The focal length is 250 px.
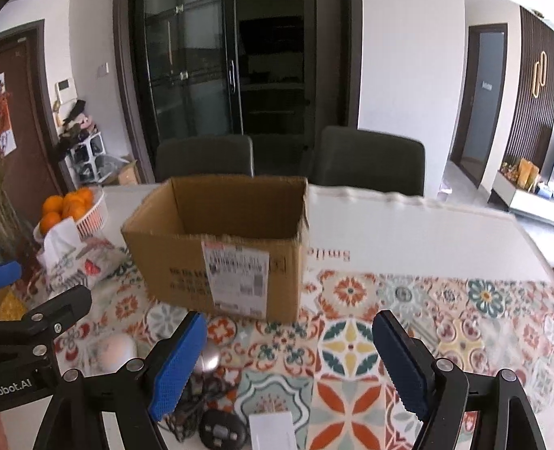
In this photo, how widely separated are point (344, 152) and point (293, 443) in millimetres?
783

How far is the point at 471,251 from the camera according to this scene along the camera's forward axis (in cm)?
42.8

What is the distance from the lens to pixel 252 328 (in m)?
0.33

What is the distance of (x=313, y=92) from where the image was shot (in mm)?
1449

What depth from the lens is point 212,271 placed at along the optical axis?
286 millimetres

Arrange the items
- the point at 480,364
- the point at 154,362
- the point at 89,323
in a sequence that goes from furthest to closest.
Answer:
the point at 89,323
the point at 480,364
the point at 154,362

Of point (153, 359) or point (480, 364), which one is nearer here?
point (153, 359)

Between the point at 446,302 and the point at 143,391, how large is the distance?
1.440ft

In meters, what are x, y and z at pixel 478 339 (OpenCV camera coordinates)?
(0.320, 0.175, 0.267)

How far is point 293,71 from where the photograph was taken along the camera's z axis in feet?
5.53

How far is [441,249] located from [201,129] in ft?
5.30

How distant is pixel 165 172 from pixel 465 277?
2.933ft

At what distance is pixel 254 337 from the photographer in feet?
1.05

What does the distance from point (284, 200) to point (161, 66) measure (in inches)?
64.86

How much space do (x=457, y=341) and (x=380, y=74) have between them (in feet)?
4.34

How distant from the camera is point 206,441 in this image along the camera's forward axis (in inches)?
7.29

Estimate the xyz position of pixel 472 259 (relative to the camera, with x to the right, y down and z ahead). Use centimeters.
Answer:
(41.6, 6.3, 41.0)

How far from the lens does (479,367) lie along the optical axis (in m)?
0.23

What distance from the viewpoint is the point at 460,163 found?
114.25 inches

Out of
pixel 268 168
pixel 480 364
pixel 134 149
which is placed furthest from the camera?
pixel 268 168

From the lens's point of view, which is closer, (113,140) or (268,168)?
(113,140)

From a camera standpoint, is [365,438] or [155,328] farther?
[155,328]

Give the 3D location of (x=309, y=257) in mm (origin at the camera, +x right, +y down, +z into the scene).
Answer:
(58, 59, 447)
